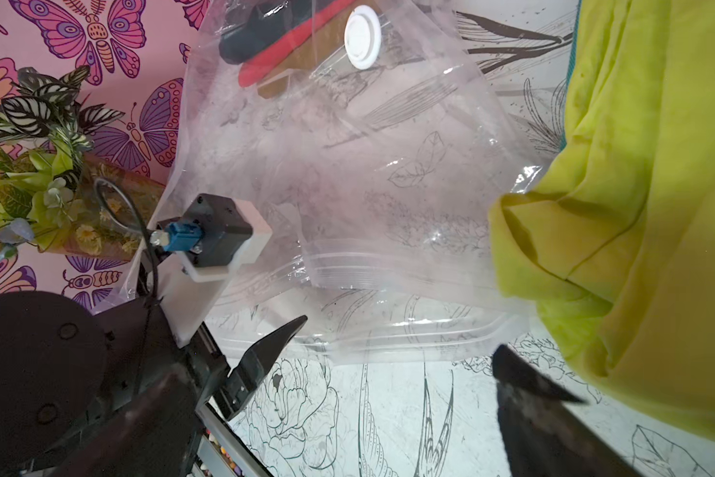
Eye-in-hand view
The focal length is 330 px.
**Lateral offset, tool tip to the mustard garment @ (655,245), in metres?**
0.125 metres right

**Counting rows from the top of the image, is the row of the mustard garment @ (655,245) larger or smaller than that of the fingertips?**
smaller

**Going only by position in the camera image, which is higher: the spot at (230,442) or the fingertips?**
the fingertips

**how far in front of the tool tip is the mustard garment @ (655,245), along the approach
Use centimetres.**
about 4.7 centimetres

